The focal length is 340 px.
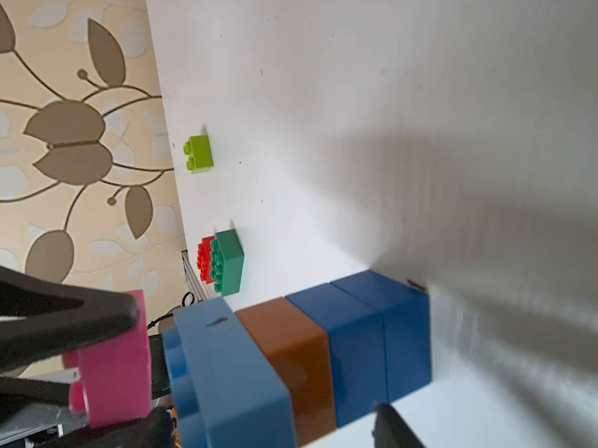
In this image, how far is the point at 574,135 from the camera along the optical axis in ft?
0.229

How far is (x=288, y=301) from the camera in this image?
0.112 m

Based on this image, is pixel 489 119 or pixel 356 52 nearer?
pixel 489 119

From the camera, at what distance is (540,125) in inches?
2.93

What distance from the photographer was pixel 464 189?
0.091 metres

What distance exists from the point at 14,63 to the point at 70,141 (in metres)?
0.157

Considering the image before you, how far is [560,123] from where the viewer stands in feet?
0.235

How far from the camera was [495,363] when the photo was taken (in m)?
0.093

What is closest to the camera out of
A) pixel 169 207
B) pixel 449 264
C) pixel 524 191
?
pixel 524 191

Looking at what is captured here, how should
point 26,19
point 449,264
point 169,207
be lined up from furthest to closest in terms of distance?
point 169,207 → point 26,19 → point 449,264

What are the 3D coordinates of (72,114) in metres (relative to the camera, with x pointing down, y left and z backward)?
(-0.215, 0.480, -0.675)

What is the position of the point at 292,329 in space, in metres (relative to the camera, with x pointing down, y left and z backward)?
(0.028, 0.002, -0.094)

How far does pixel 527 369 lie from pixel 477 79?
2.56 inches

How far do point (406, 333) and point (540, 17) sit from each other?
0.077 m

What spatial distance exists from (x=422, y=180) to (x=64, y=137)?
802 millimetres

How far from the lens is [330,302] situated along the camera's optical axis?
108mm

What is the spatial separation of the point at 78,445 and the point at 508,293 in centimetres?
13.8

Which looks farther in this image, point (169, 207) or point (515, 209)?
point (169, 207)

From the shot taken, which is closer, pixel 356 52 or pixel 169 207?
pixel 356 52

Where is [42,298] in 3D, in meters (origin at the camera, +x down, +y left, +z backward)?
(0.026, 0.096, -0.115)

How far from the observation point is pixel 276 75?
163mm

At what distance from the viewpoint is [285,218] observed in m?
0.184

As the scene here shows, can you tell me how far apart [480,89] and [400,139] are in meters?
0.026
